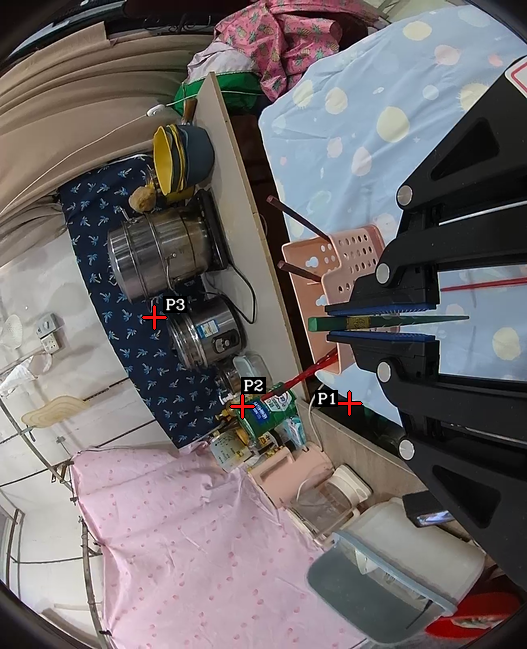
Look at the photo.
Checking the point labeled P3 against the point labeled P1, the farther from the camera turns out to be the point labeled P3.
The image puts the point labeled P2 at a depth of 77.9 centimetres.
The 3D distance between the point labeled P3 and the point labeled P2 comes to 58.0 centimetres.
